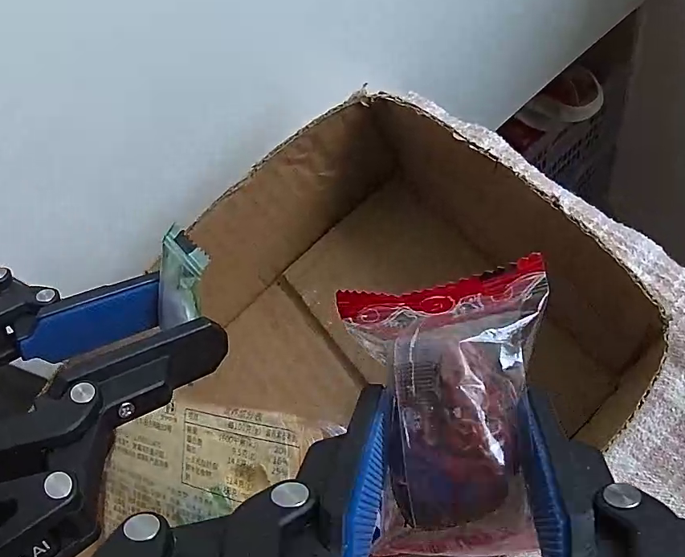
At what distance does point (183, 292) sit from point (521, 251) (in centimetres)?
13.0

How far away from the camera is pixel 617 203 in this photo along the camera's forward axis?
2.610 feet

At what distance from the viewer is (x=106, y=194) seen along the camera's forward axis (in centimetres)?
22.3

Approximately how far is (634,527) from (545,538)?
0.020 metres

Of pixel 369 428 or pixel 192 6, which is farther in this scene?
pixel 192 6

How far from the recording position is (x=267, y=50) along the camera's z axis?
0.755ft

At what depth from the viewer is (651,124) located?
587mm

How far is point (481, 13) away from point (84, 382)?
32.2 centimetres

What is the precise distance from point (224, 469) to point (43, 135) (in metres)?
0.158

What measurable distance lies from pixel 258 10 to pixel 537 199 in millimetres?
158

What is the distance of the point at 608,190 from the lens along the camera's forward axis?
796mm

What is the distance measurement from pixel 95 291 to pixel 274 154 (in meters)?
0.100

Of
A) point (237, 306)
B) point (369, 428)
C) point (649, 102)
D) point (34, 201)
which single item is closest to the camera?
point (369, 428)

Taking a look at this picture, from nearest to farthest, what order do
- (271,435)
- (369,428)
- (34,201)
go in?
(369,428)
(271,435)
(34,201)

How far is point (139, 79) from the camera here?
198mm

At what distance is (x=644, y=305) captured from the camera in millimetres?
134

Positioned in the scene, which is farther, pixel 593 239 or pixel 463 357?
pixel 593 239

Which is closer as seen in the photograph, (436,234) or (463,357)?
(463,357)

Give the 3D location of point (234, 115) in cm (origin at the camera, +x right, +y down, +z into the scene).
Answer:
(-5.9, -8.3, 24.4)

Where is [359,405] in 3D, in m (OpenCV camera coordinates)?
(0.003, 0.028, 0.109)

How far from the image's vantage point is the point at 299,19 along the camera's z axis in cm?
22.8

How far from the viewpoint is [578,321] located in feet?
0.589

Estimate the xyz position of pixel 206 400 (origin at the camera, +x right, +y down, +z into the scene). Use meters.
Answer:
(-0.071, 0.061, 0.242)
